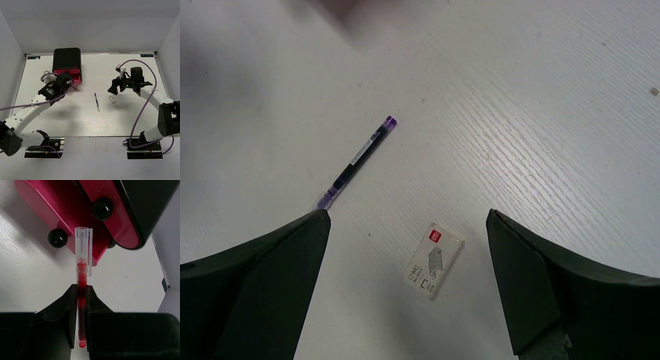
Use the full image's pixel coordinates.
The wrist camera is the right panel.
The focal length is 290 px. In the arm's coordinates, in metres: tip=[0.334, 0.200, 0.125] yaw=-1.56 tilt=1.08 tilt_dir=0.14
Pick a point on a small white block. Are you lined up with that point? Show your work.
Small white block: at (433, 260)
Where the gripper would land if it went straight down: (443, 225)
Offset right in the image: about -0.006 m
Offset up in the image: about -0.029 m
Image right, in the arm's axes = (cos(yaw), sin(yaw)) = (cos(-1.56), sin(-1.56)) = (0.011, -1.000)
Image up, in the arm's axes = (-sin(yaw), cos(yaw)) = (1.000, 0.011)
Move = offset right * image right + offset up * image up = -0.006 * (0.011, -1.000) + (-0.029) * (1.000, 0.011) = (-0.029, 0.006) m
Goal = tip + move = (0.334, 0.200) + (-0.029, 0.006) = (0.305, 0.206) m
Distance to move = sqrt((-0.029)^2 + 0.006^2) = 0.030 m
Lined up (within 0.02 m)? 0.030 >= 0.02, so no
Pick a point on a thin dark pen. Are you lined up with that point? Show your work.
Thin dark pen: at (356, 161)
Where the gripper would land if it went straight down: (443, 225)
Offset right in the image: about -0.080 m
Offset up in the image: about 0.060 m
Image right, in the arm's axes = (cos(yaw), sin(yaw)) = (cos(-1.56), sin(-1.56)) = (0.011, -1.000)
Image up, in the arm's axes = (-sin(yaw), cos(yaw)) = (1.000, 0.011)
Move = offset right * image right + offset up * image up = -0.080 * (0.011, -1.000) + 0.060 * (1.000, 0.011) = (0.059, 0.081) m
Goal = tip + move = (0.334, 0.200) + (0.059, 0.081) = (0.393, 0.281) m
Distance to move = sqrt(0.059^2 + 0.081^2) = 0.100 m
Lined up (within 0.02 m)? 0.100 >= 0.02, so no
